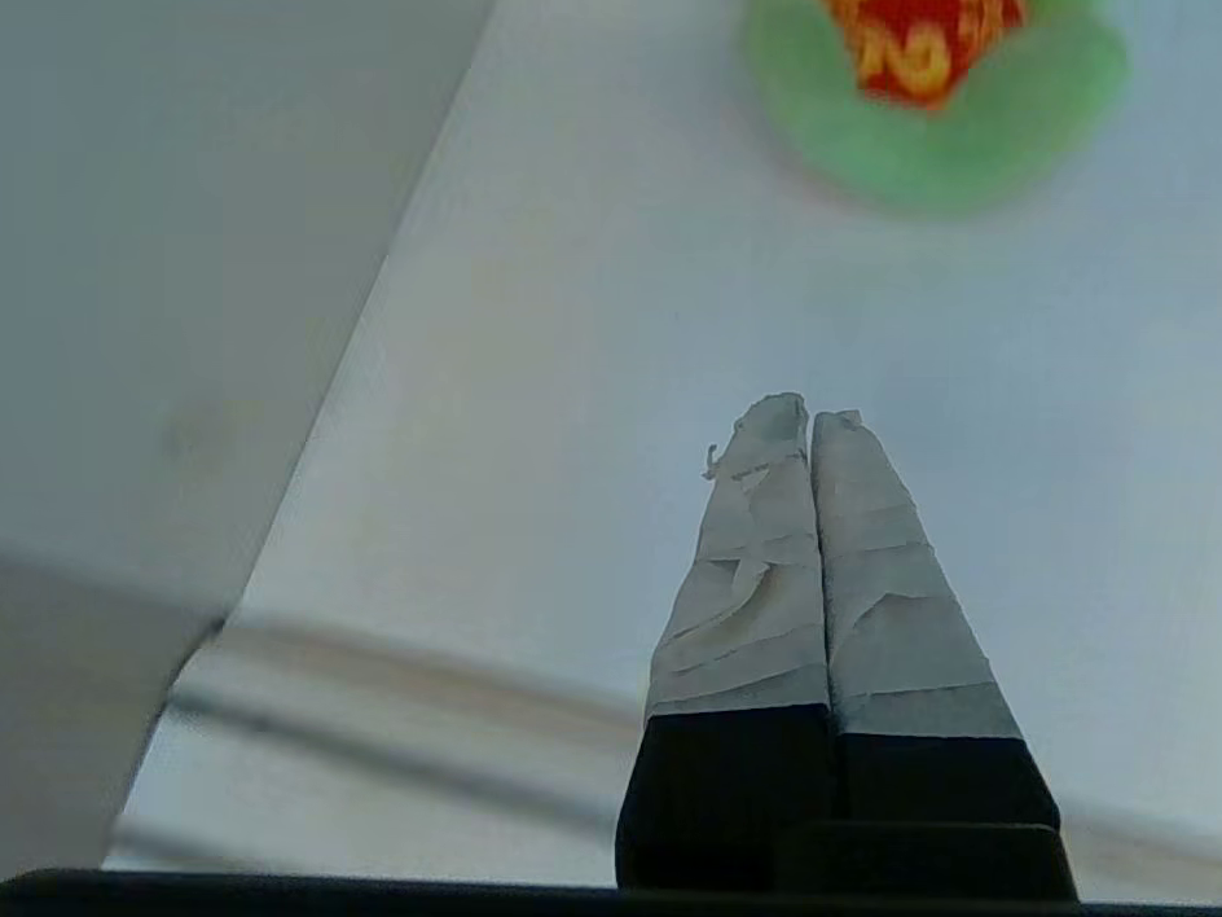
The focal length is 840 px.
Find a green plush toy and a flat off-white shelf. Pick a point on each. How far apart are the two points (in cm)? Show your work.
Green plush toy: at (932, 128), depth ≈ 28.5 cm
Flat off-white shelf: at (1185, 439), depth ≈ 24.4 cm
Difference in the image plane ≈ 12.4 cm
Depth difference = 28.5 - 24.4 = 4.1 cm
Distance = sqrt(difference in the image plane^2 + depth difference^2) = sqrt(12.4^2 + 4.1^2) = 13.1 cm
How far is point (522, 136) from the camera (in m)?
0.299
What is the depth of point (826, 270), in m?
0.274
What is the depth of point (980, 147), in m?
0.281
